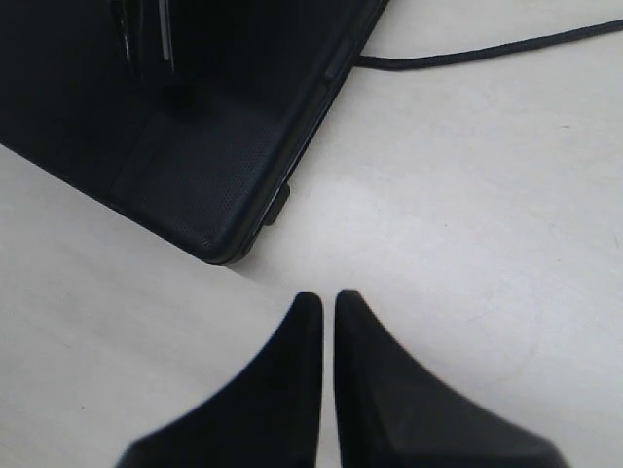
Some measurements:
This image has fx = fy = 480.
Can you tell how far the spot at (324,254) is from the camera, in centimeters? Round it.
around 31 cm
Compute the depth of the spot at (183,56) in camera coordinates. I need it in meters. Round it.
around 0.27 m
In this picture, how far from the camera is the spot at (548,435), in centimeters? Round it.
around 28 cm
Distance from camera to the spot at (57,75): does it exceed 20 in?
no
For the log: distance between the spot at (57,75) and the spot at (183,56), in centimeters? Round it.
around 7 cm
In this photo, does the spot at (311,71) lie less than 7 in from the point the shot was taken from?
no
